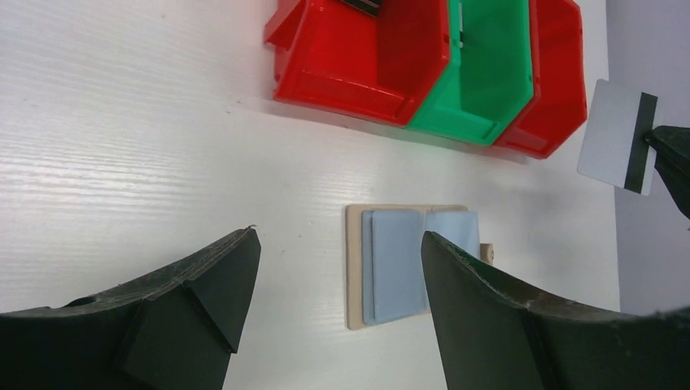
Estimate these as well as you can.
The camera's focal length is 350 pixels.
[INFO] end effector lateral offset to the red bin at (363, 62) (inches; use signs: + is right): 0.6
[INFO] the thin grey credit card at (617, 154) lateral displacement from the jaws (inches; use signs: + is right): 8.1
[INFO] the red bin at (363, 62) depth along approach from the fingertips (inches): 8.5
[INFO] gripper advance to level with the thin grey credit card at (617, 154) (inches): 4.5
